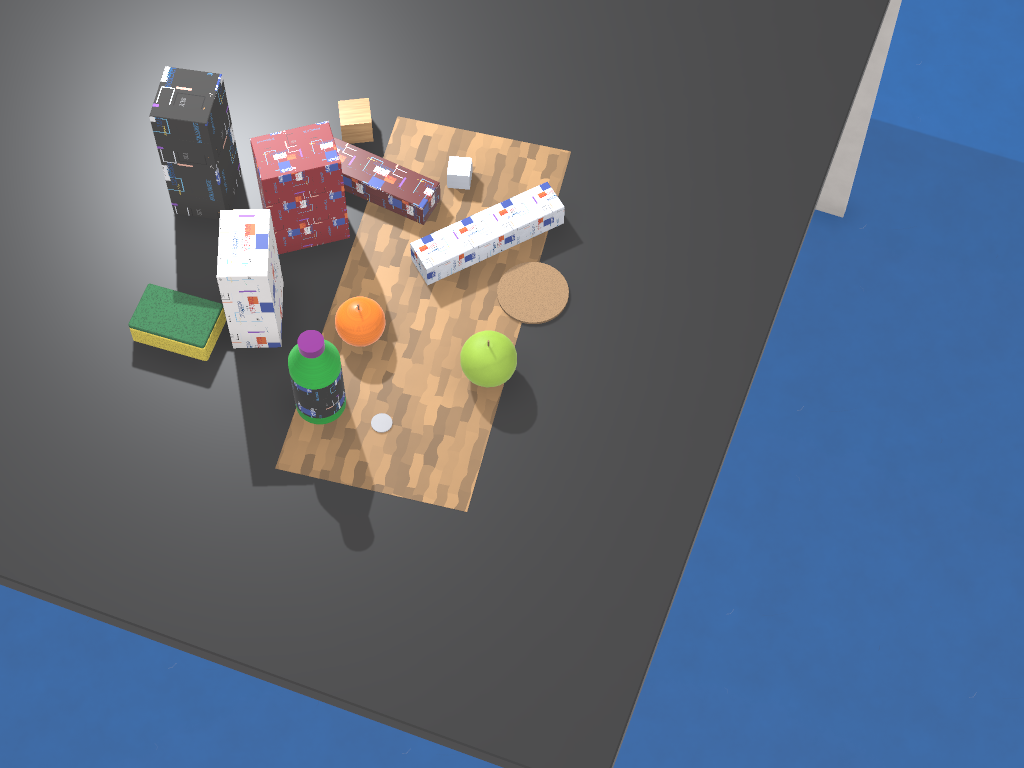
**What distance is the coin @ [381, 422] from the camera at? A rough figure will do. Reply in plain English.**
Approximately 2.3 meters.

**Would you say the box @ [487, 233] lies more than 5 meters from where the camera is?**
No.

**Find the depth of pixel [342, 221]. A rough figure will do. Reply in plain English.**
The depth is 2.4 meters.

